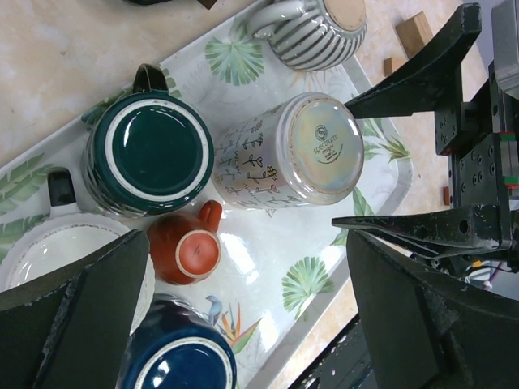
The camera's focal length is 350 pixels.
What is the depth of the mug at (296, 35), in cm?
36.0
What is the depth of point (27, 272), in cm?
18.4
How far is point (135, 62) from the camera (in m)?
0.319
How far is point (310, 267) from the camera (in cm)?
39.8
